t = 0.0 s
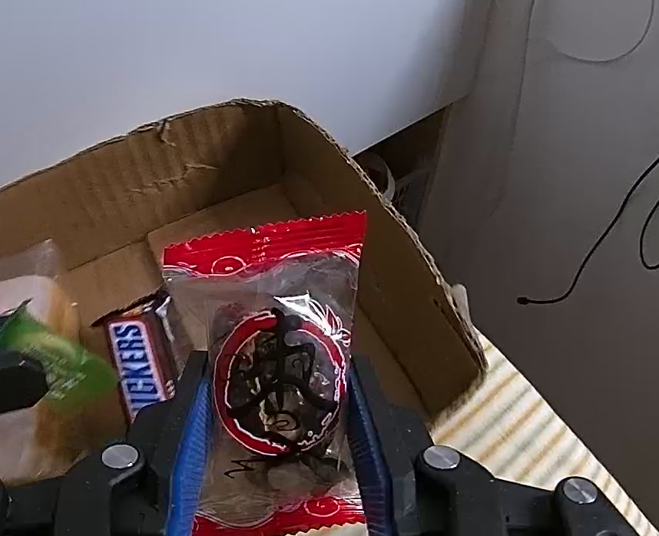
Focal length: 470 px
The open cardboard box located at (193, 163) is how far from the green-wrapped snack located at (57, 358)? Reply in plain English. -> Roughly 14.1 cm in a straight line.
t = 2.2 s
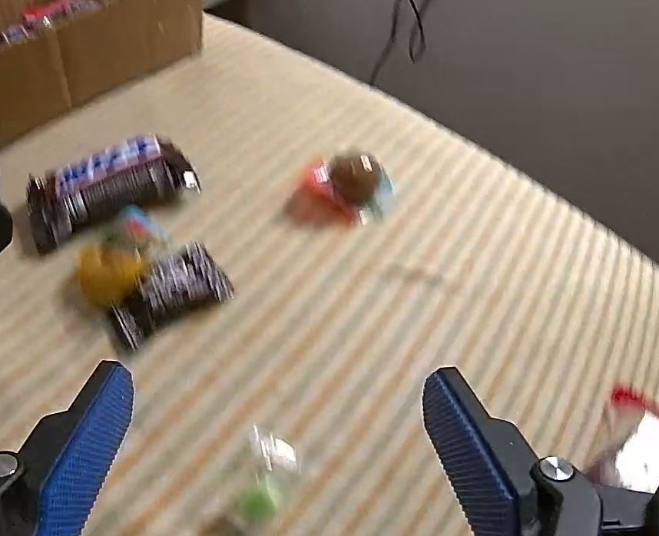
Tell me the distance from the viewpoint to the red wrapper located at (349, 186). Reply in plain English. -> 22.1 cm, roughly.
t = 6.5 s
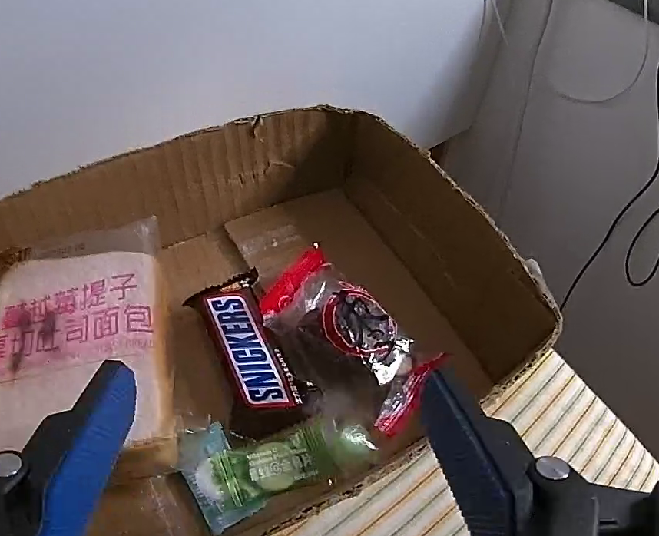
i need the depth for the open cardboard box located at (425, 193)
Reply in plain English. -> The open cardboard box located at (425, 193) sits about 23.1 cm away.
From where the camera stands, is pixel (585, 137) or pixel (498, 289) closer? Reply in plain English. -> Pixel (498, 289), it seems.
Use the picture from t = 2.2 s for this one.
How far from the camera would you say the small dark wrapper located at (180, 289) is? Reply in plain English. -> The depth is 17.8 cm.
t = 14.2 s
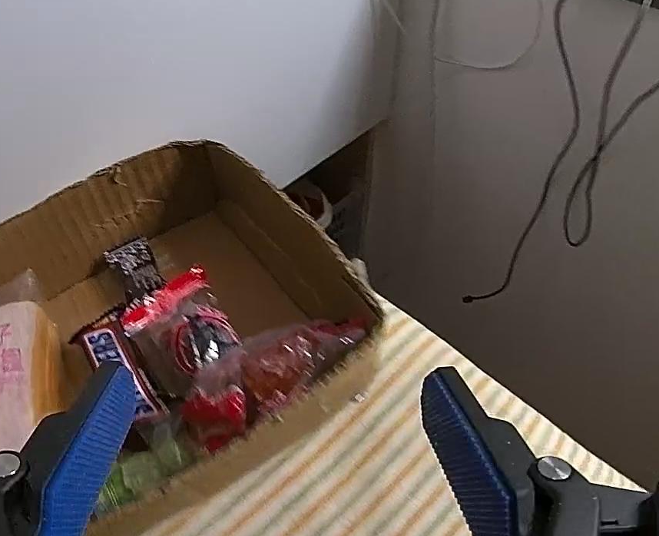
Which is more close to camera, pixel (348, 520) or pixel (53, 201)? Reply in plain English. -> Pixel (348, 520) is nearer the lens.
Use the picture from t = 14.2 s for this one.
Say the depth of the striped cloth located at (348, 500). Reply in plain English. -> Looks like 19.9 cm.
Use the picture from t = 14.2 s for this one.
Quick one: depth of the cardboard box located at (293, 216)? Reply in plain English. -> 22.5 cm or so.
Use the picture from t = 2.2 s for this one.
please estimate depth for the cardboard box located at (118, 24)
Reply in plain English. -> Roughly 21.5 cm.
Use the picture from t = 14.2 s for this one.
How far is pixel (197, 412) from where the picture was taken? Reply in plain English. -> About 17.8 cm.
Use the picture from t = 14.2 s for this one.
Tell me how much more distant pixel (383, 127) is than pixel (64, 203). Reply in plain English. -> Pixel (383, 127) is 38.1 cm farther back.
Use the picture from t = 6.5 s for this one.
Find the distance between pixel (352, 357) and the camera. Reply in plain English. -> It's 18.7 cm away.
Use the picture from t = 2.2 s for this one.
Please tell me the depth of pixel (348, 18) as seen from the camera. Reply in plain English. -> I'd say 59.4 cm.
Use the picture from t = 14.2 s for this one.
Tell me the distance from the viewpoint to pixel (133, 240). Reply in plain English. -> About 27.3 cm from the camera.
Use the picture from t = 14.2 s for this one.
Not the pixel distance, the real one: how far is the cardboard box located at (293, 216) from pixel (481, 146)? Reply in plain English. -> 37.5 cm or so.
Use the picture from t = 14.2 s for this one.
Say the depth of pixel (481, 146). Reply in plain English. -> Close to 52.2 cm.
